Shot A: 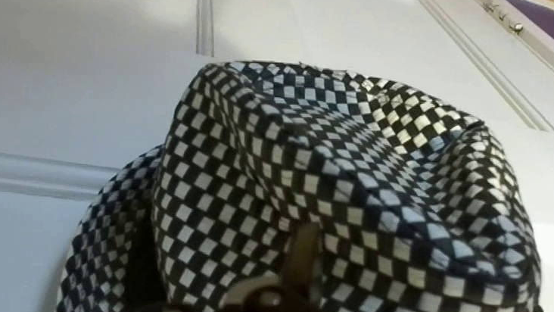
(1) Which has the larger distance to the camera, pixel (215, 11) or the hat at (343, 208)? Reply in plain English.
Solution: Pixel (215, 11) is farther.
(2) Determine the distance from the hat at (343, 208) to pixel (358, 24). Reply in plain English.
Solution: Straight line: 0.614 m.
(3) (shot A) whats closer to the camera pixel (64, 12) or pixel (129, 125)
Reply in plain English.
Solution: The closer one is pixel (129, 125).
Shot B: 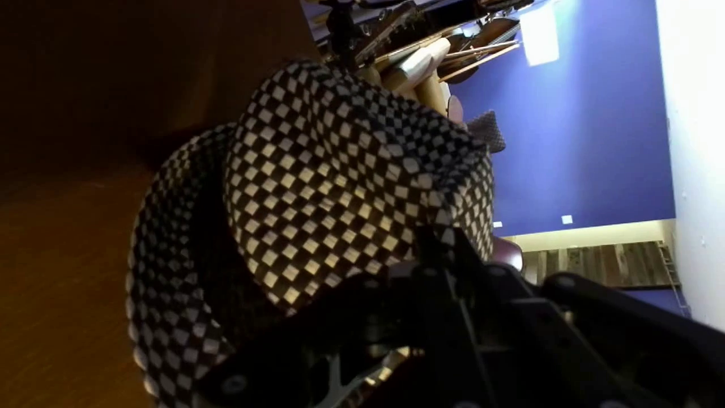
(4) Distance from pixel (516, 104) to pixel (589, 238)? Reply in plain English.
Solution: Around 1.362 m.
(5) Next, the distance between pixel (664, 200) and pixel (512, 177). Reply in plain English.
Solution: approx 1.093 m
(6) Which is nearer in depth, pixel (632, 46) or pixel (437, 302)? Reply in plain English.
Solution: pixel (437, 302)
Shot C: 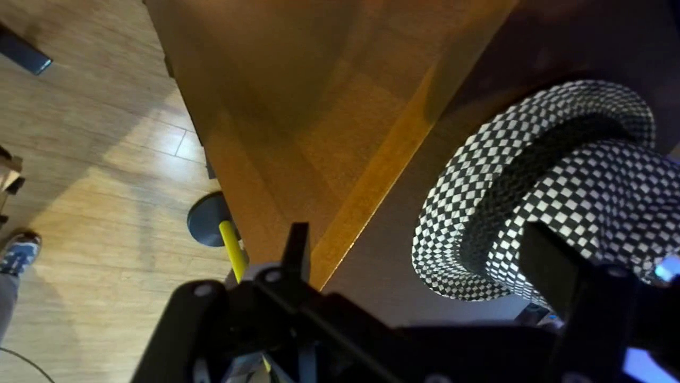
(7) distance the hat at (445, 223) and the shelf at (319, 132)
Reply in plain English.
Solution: Around 0.140 m, point to point.
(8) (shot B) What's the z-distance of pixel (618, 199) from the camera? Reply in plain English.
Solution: Estimated at 3.238 m.
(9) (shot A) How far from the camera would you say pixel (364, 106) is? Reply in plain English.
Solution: 0.282 m.
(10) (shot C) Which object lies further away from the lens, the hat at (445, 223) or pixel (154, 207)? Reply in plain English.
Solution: It's pixel (154, 207).
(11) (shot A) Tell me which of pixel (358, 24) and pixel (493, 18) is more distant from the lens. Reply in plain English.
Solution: Farther: pixel (493, 18)
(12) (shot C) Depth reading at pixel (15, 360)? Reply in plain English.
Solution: Looks like 1.983 m.
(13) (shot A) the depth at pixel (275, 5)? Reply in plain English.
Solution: Depth: 0.657 m.
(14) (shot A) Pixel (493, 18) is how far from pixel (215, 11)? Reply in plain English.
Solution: The distance is about 0.608 m.
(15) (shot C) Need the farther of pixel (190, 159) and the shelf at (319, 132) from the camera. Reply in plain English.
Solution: Pixel (190, 159), by depth.
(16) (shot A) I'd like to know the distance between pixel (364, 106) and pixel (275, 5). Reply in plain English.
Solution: Around 0.406 m, point to point.
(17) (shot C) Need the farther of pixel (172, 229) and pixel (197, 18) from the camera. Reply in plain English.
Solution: Pixel (172, 229) is further.
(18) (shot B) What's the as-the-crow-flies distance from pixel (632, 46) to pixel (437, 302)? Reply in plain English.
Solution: They're about 3.623 m apart.
